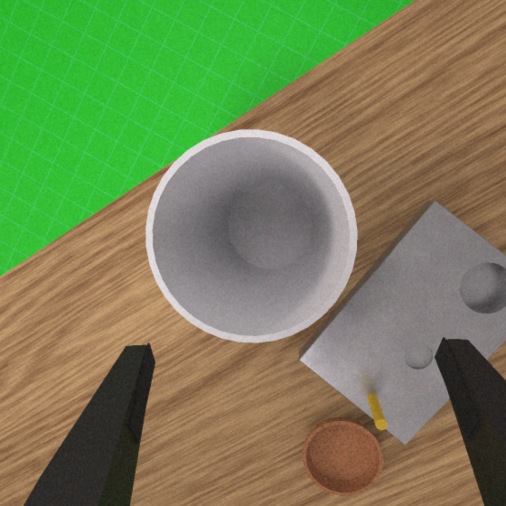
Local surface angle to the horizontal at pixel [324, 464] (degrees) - 0°
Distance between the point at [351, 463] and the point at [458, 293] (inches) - 5 in
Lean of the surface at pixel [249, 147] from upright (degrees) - 7°
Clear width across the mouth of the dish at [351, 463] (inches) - 2 in
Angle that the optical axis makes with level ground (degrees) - 80°
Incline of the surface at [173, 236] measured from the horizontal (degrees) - 83°
